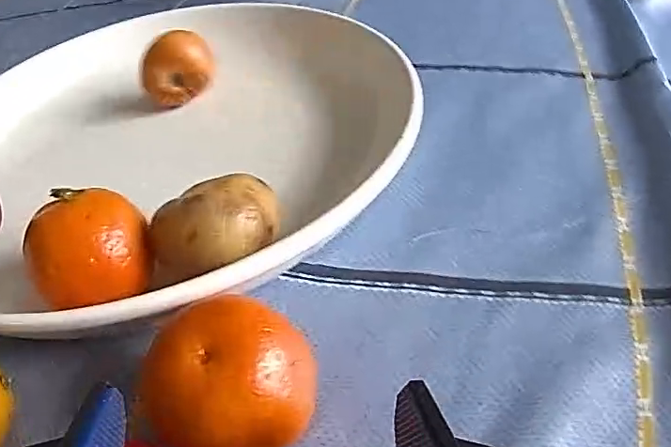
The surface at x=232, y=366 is 3.7 centimetres above the table.
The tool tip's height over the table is 3.8 centimetres.
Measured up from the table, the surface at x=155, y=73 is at 2.6 centimetres.
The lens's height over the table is 15.2 centimetres.
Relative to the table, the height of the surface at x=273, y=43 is 1.7 centimetres.
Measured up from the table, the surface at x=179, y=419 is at 2.9 centimetres.
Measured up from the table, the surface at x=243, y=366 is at 3.7 centimetres.
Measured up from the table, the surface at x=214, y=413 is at 3.1 centimetres.
